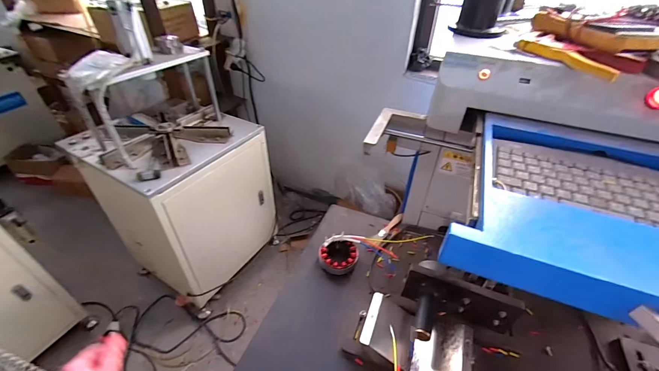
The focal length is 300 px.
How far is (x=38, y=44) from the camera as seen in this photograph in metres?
1.90

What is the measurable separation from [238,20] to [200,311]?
141.5cm

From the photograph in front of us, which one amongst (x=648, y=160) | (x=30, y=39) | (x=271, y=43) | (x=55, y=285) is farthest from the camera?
(x=30, y=39)

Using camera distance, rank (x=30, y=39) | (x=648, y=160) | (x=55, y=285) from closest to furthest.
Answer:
(x=648, y=160), (x=55, y=285), (x=30, y=39)

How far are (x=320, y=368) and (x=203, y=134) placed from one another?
0.96 metres

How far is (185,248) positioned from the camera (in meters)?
1.17

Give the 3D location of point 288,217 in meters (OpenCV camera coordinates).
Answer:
(-0.260, 0.203, 1.928)

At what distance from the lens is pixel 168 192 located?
1020 millimetres

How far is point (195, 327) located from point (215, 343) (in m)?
0.13

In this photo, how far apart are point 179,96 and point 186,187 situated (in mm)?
726

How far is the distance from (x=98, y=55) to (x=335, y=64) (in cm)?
112.9

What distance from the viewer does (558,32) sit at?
514 millimetres

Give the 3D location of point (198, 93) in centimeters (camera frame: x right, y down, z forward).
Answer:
(-64.8, -45.8, 149.9)

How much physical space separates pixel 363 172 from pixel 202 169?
29.87 inches

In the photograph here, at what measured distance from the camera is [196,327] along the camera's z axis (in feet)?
4.58

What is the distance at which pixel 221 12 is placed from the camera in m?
1.46

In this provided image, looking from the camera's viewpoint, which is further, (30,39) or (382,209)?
(30,39)

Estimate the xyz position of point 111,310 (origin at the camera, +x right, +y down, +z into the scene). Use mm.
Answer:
(-1040, 596, 1439)

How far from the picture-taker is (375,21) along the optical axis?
1568 millimetres

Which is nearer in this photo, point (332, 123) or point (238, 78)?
point (238, 78)

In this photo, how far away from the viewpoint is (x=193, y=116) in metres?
1.33

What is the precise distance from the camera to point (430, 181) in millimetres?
699

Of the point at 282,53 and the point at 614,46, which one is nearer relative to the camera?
the point at 614,46
